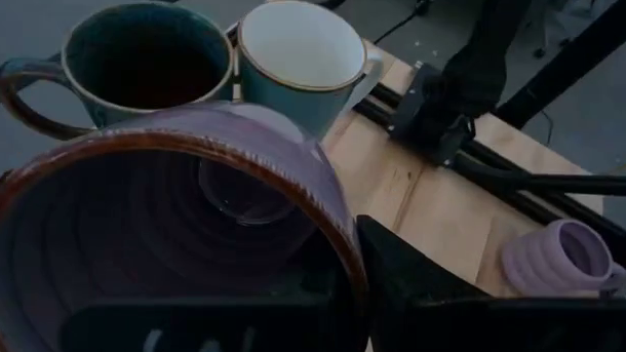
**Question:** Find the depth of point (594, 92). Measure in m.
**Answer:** Point (594, 92) sits 2.368 metres from the camera.

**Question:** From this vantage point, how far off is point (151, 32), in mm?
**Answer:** The distance between the lens and point (151, 32) is 242 millimetres.

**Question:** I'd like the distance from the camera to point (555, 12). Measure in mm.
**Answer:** From where the picture was taken, point (555, 12) is about 2495 millimetres away.

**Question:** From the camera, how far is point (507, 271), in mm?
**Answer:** Relative to the camera, point (507, 271) sits at a depth of 476 millimetres.

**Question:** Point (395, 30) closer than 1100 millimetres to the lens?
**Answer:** no

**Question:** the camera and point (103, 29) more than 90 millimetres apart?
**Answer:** yes

